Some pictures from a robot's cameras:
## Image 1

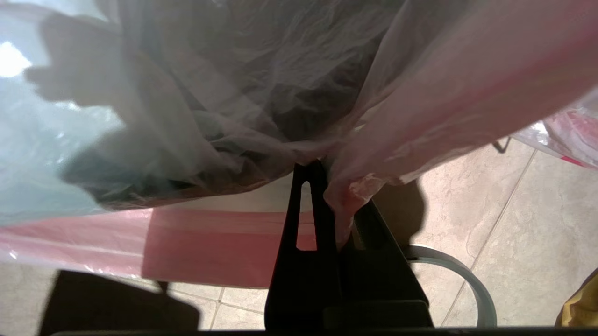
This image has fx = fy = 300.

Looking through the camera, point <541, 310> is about 42 cm away.
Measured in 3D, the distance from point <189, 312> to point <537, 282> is 48 cm.
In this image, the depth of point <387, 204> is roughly 37 cm.
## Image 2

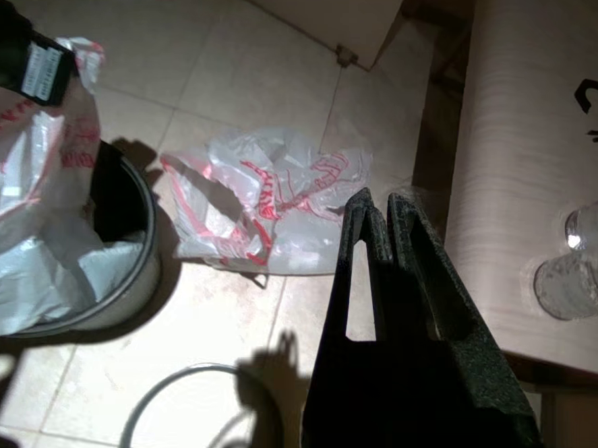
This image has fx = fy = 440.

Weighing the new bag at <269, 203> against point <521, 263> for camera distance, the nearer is point <521, 263>.
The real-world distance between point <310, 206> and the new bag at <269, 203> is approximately 18 cm.
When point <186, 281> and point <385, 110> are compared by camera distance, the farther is point <385, 110>.
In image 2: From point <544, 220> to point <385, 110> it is 55 cm.
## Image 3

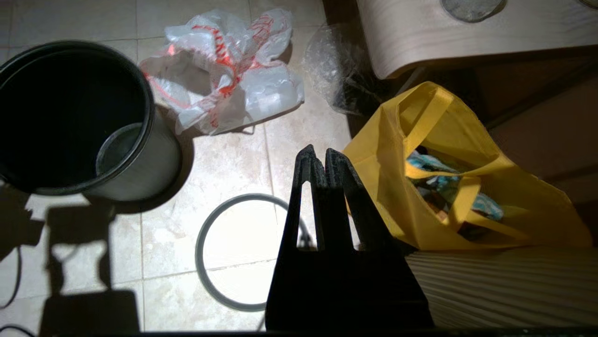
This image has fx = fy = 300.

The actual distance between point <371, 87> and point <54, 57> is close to 63 cm.
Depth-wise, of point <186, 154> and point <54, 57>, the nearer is point <54, 57>.
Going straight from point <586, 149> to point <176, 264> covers 86 cm.
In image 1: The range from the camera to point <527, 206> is 37 cm.
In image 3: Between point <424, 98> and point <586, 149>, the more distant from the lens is point <586, 149>.
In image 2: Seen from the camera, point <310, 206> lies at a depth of 79 cm.
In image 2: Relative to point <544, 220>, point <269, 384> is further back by 28 cm.
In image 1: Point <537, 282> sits 41 cm from the camera.
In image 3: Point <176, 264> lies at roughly 66 cm from the camera.
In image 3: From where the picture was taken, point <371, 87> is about 74 cm away.
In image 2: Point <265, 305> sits 82 cm from the camera.
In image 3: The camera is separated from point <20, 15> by 76 cm.
